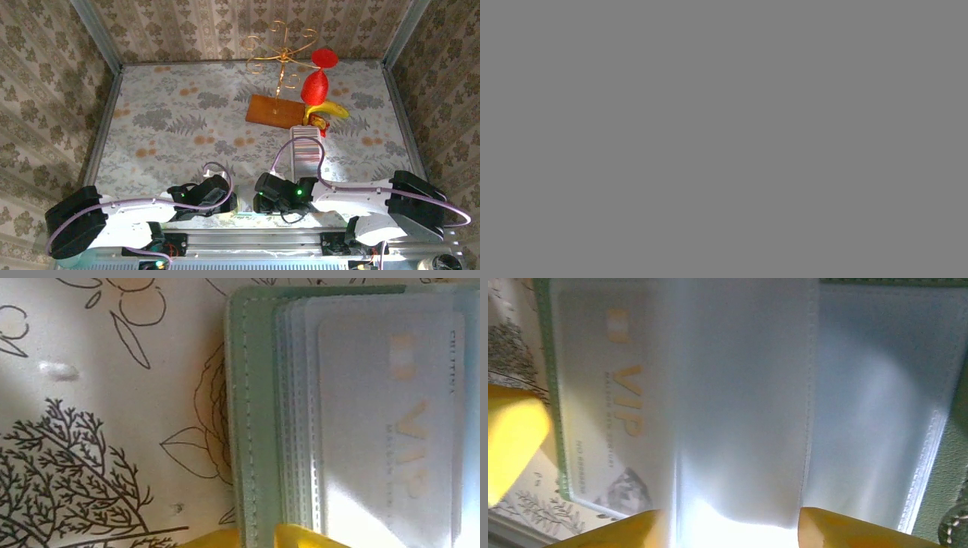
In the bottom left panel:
The remaining forward travel before the fingers are even with the card holder at pixel (252, 458) is 0.010 m.
To face the card holder at pixel (252, 458) head-on, the hand should translate 0.001 m left and 0.017 m up.
